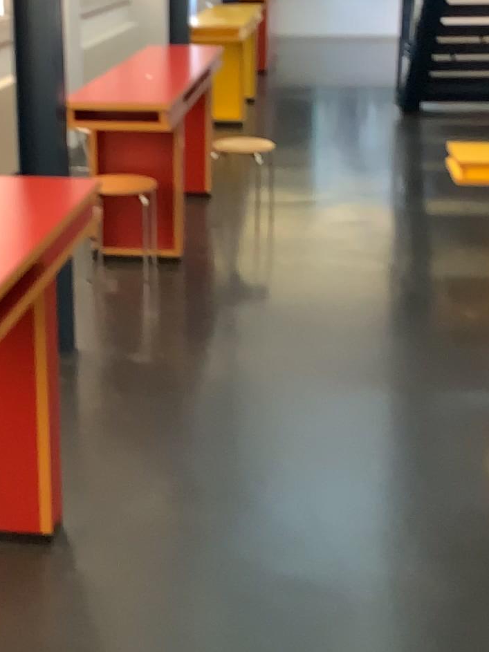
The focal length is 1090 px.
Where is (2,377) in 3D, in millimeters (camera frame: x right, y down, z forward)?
(-642, 136, 2901)

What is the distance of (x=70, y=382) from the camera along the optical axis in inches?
160

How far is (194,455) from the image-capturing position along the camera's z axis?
356cm

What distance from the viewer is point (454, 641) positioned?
106 inches

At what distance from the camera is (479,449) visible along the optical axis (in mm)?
3622

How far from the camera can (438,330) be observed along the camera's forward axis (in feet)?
15.1

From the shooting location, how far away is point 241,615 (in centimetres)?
275

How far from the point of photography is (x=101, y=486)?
132 inches

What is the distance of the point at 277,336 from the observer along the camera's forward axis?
4.54 m

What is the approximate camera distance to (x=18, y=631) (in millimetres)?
2674
